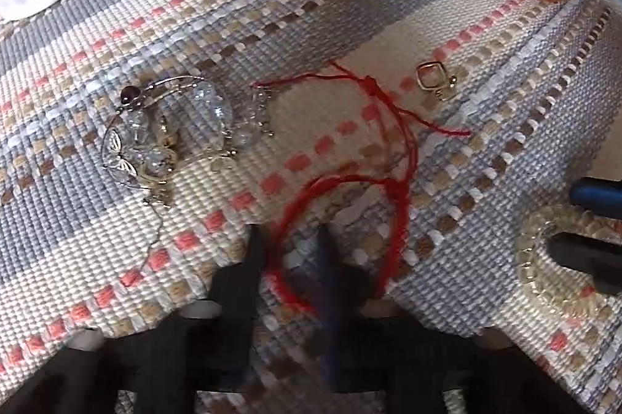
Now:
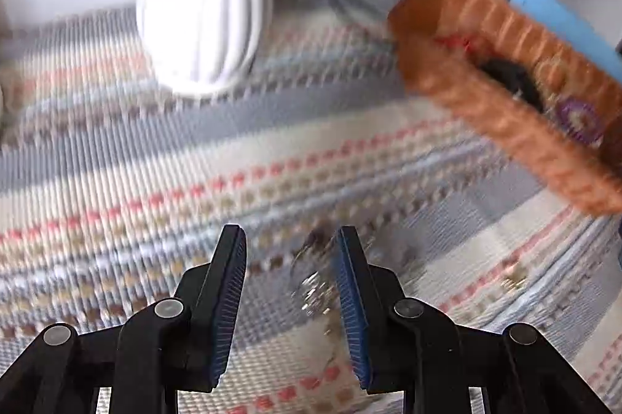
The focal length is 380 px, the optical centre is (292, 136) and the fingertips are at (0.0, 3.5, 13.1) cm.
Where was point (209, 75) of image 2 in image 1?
out of view
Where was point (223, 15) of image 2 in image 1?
out of view
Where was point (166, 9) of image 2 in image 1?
out of view
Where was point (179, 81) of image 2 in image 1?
[13, 10]
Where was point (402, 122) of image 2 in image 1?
out of view
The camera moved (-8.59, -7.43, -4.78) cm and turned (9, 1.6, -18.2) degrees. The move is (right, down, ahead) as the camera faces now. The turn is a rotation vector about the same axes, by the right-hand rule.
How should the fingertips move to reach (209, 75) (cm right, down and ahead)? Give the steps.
Same point in image 1: out of view, so can't triangulate
Estimated depth ≈ 24.6 cm
Right of the camera = (x - centre x) * depth / focal length = (209 - 292) * 24.6 / 380 = -5.4 cm
Down from the camera = (y - centre y) * depth / focal length = (75 - 136) * 24.6 / 380 = -3.9 cm
Offset = (right, down, depth) - fingertips = (-5.4, -3.9, 24.6) - (0.0, 3.5, 13.1) = (-5.4, -7.4, 11.5) cm
Would closing now pinch that exact spot? no
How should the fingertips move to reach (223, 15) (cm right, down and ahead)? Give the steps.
Same point in image 1: out of view, so can't triangulate
Estimated depth ≈ 21.1 cm
Right of the camera ≈ -4.0 cm
Down from the camera ≈ -7.1 cm
Offset = (right, down, depth) - fingertips = (-4.0, -7.1, 21.1) - (0.0, 3.5, 13.1) = (-4.0, -10.6, 8.0) cm
Would closing now pinch that exact spot? no
